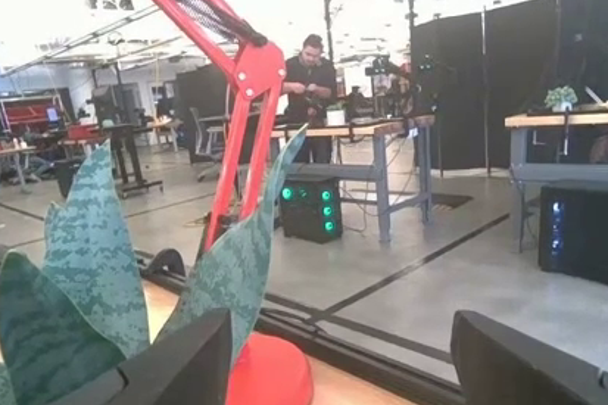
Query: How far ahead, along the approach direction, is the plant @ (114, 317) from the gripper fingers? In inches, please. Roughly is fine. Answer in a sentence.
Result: The approach-axis offset between the TCP and the plant @ (114, 317) is 3 inches.
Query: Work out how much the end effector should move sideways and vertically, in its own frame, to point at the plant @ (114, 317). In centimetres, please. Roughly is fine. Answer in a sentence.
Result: The in-plane displacement from the gripper axis to the plant @ (114, 317) amounts to 9 centimetres to the left and 4 centimetres down.
